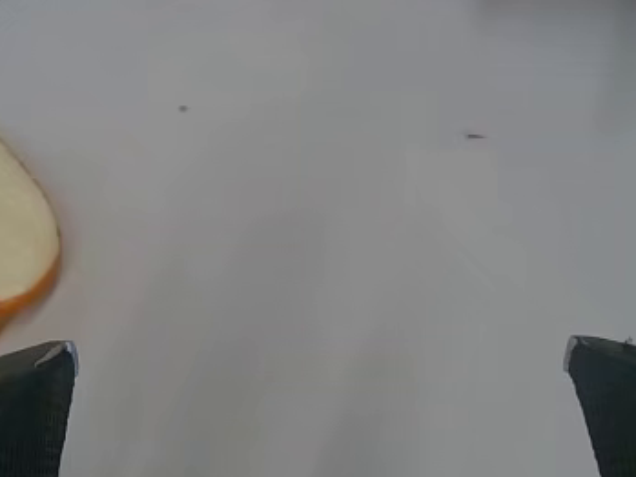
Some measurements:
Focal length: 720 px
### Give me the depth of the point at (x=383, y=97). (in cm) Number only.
31.4

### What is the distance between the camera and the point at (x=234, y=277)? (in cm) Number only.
25.2

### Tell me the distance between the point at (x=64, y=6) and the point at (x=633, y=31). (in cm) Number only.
27.0

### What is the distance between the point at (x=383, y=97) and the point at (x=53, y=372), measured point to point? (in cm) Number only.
24.6

